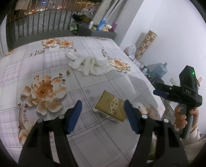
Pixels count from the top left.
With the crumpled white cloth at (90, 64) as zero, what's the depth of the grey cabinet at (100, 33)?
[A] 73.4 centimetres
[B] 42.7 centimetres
A
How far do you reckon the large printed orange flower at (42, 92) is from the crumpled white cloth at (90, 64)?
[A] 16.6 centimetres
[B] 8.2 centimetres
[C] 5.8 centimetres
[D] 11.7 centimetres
A
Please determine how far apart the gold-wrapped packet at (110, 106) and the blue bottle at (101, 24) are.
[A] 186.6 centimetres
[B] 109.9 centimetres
B
